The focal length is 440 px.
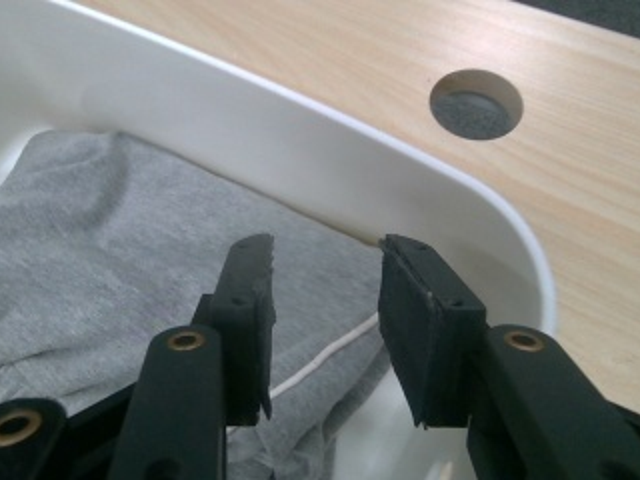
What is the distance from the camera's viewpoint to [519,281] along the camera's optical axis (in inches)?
4.60

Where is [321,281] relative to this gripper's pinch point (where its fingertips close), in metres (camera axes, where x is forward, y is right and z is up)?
(0.045, 0.000, -0.008)

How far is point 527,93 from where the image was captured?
0.25 m

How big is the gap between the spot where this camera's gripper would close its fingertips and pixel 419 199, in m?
0.04

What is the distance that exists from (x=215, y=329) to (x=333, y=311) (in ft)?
0.27

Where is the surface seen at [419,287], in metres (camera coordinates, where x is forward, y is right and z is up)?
(0.082, 0.018, -0.009)

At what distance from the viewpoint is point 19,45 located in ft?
0.63

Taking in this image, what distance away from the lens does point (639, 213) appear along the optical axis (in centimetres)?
21.7

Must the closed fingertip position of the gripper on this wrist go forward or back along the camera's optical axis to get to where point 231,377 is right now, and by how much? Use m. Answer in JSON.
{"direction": "back", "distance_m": 0.039}

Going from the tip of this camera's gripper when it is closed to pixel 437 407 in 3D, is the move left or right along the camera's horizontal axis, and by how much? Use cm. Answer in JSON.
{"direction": "right", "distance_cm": 2.0}

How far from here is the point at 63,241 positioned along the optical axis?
17.7 centimetres

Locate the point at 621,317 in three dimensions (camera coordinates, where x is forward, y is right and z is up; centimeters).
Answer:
(20.0, 13.1, -3.4)

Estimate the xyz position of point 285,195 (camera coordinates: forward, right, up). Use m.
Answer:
(0.176, -0.014, 0.018)

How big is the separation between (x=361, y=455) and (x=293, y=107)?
137 mm

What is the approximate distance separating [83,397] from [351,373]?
0.328ft

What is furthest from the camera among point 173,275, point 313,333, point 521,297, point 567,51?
point 567,51

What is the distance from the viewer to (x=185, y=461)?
0.05 meters

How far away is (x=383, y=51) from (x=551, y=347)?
0.23m

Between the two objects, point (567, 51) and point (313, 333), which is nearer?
point (313, 333)

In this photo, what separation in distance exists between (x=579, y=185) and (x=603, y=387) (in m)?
0.10

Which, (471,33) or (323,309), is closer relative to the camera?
(323,309)

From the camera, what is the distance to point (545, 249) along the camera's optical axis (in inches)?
8.37

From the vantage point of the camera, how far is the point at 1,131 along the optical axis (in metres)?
0.23

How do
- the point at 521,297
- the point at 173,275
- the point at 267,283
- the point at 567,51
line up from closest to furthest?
the point at 267,283
the point at 521,297
the point at 173,275
the point at 567,51

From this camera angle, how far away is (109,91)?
0.614 feet

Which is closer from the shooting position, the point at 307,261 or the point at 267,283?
the point at 267,283

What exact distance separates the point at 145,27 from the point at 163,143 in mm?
132
